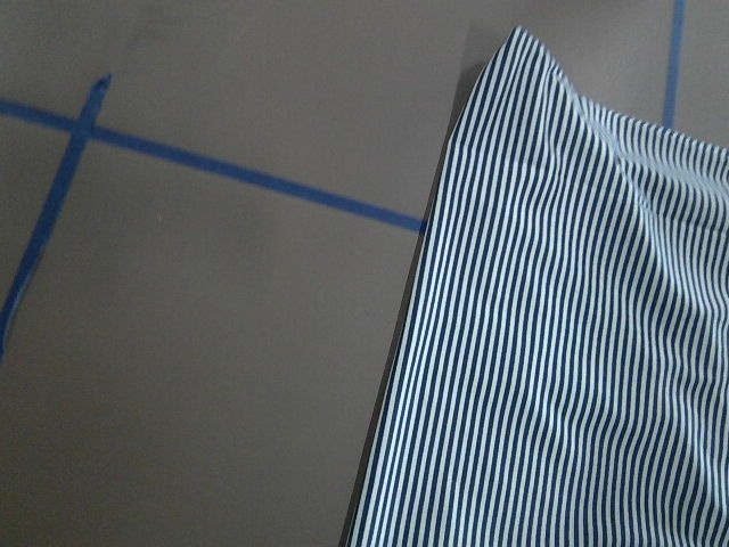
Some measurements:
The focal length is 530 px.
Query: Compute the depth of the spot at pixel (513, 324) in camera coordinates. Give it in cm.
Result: 39 centimeters
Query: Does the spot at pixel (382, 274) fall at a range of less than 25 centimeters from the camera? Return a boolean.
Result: False
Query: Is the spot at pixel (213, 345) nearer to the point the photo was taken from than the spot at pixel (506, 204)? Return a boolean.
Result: True
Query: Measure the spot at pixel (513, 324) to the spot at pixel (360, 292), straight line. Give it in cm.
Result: 12 centimeters
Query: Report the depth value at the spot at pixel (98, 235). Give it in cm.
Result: 33 centimeters
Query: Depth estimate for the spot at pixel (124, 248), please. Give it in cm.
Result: 33 centimeters
